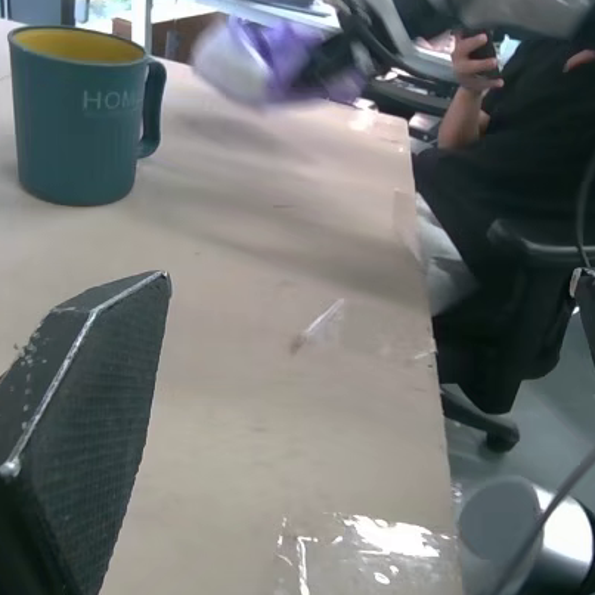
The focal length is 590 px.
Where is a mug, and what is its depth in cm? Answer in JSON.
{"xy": [81, 114], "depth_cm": 33.4}
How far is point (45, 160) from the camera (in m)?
0.347
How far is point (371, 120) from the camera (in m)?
0.702
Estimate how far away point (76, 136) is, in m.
0.340
